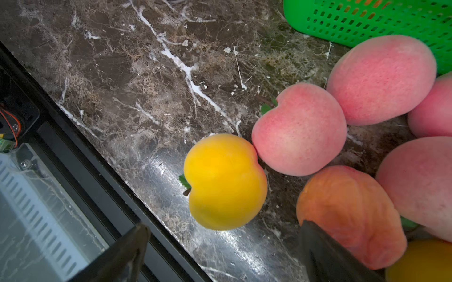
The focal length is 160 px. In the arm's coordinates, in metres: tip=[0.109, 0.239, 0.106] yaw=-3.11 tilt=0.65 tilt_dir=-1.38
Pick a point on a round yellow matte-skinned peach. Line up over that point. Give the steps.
Round yellow matte-skinned peach: pixel (225, 174)
Where the gripper would land: (230, 216)
Error right in the picture ≈ -0.004 m
Error up in the picture ≈ 0.030 m
Picture right, in the arm's axes = (cos(yaw), sin(yaw)) = (cos(-3.11), sin(-3.11)) = (-1.000, -0.032)
Picture up, in the arm's axes = (-sin(yaw), cos(yaw)) = (0.032, -1.000)
Move = error right × picture right + error up × picture up = -0.004 × (-1.000, -0.032) + 0.030 × (0.032, -1.000) = (0.005, -0.030) m
Goal = tip + move = (0.109, 0.239) + (0.005, -0.030) = (0.114, 0.209) m
Distance to move = √(0.005² + (-0.030)²) = 0.030 m
Lined up before the move (within 0.02 m)? 0.030 ≥ 0.02, so no
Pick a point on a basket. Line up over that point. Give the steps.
Basket: pixel (347, 21)
Where the gripper would land: (230, 216)
Error right in the picture ≈ 0.118 m
Error up in the picture ≈ 0.174 m
Picture right, in the arm's axes = (cos(yaw), sin(yaw)) = (cos(-3.11), sin(-3.11)) = (-1.000, -0.032)
Picture up, in the arm's axes = (-sin(yaw), cos(yaw)) = (0.032, -1.000)
Move = error right × picture right + error up × picture up = 0.118 × (-1.000, -0.032) + 0.174 × (0.032, -1.000) = (-0.112, -0.178) m
Goal = tip + move = (0.109, 0.239) + (-0.112, -0.178) = (-0.003, 0.061) m
Distance to move = √((-0.112)² + (-0.178)²) = 0.210 m
Lined up before the move (within 0.02 m)? 0.210 ≥ 0.02, so no
